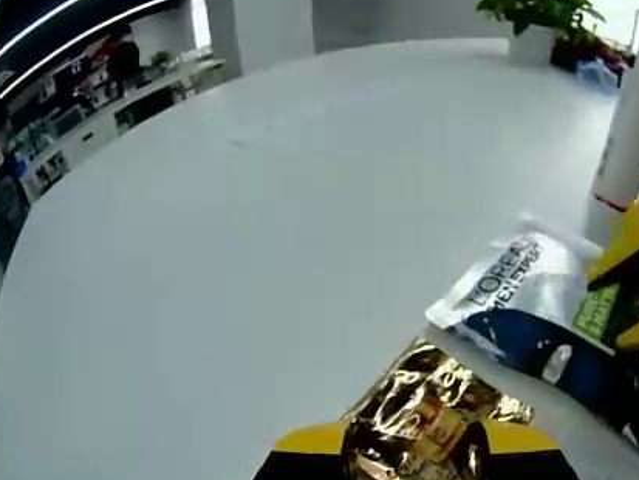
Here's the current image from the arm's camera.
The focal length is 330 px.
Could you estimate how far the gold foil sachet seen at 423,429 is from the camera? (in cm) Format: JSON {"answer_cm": 10.9}
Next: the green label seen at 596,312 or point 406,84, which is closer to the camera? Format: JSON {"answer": "green label seen at 596,312"}
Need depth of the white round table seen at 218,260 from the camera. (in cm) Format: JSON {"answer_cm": 22.1}
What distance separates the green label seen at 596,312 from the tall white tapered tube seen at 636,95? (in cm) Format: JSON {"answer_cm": 12.4}
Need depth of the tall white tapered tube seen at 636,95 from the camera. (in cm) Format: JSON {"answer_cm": 9.8}
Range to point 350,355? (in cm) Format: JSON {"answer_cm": 14.5}
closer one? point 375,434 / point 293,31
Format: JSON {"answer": "point 375,434"}
